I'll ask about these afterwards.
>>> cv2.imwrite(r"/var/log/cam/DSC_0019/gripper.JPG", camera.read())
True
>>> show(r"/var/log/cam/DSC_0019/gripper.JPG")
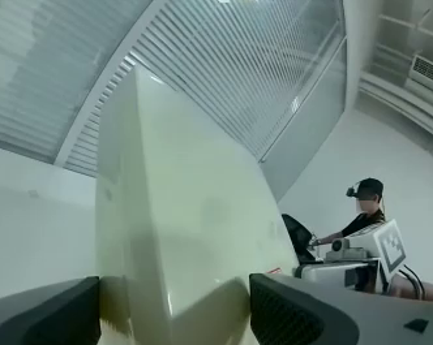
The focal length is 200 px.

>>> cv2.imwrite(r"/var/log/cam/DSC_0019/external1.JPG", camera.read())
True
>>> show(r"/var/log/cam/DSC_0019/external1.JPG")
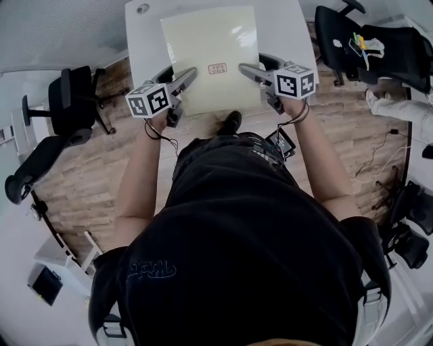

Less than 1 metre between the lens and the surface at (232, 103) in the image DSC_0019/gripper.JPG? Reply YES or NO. YES.
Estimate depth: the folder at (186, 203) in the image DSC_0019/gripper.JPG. 0.092 metres.
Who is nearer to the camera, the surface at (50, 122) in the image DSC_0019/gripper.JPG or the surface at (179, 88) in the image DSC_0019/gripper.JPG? The surface at (50, 122) in the image DSC_0019/gripper.JPG.
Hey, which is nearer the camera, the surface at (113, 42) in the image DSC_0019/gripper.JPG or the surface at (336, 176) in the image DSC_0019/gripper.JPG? The surface at (113, 42) in the image DSC_0019/gripper.JPG.
